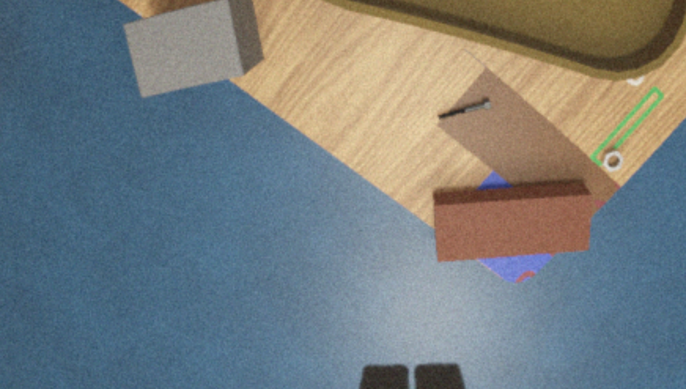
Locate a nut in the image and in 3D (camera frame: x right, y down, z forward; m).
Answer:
(617, 161), at (0.180, -0.023, 0.359)

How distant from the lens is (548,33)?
33.3cm

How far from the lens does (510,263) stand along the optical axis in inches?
15.70

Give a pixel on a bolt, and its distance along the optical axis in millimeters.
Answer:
(468,109), 354 millimeters

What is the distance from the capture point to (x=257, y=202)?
0.398 m

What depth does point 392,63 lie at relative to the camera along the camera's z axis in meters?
0.353

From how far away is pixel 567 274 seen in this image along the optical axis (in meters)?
0.400

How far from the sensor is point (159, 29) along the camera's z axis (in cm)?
30.4

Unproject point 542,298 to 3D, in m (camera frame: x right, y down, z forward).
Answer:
(0.145, 0.076, 0.409)

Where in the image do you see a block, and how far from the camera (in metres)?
(195, 44), 0.306 metres

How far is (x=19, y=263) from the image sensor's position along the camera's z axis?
1.436 ft

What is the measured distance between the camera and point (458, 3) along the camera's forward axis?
1.088 feet
